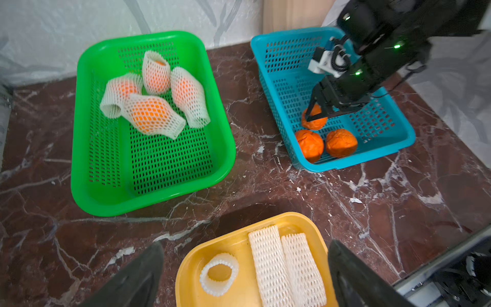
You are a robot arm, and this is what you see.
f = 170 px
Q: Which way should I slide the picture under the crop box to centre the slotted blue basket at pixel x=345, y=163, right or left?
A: left
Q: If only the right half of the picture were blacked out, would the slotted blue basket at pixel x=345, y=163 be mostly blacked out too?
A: yes
